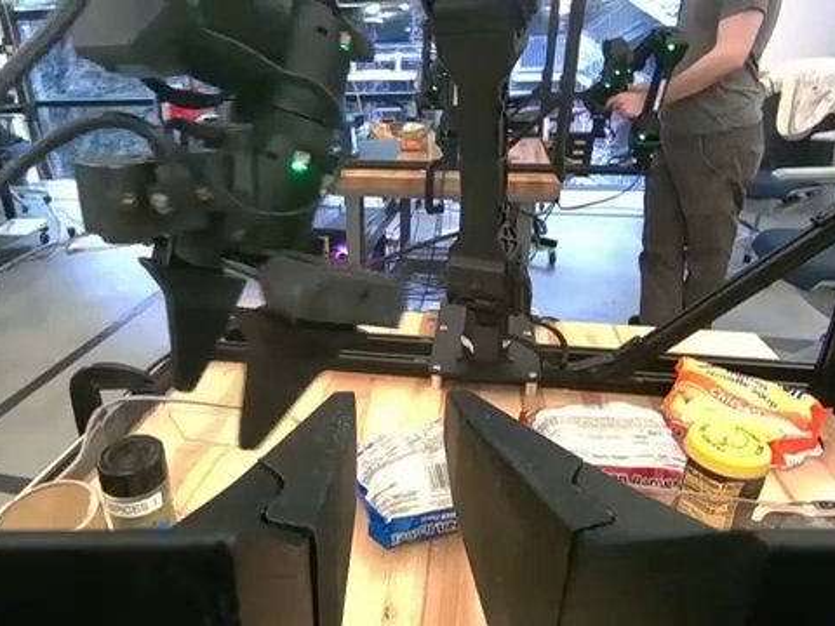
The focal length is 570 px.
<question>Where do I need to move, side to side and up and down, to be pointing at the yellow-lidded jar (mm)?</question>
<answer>236 millimeters right and 152 millimeters down in the tool frame.</answer>
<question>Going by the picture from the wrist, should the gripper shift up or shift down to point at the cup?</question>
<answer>Down, in its own frame.</answer>
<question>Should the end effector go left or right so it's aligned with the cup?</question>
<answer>Hmm, left.</answer>
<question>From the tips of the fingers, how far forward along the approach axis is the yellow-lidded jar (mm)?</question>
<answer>Around 226 millimeters to go.</answer>
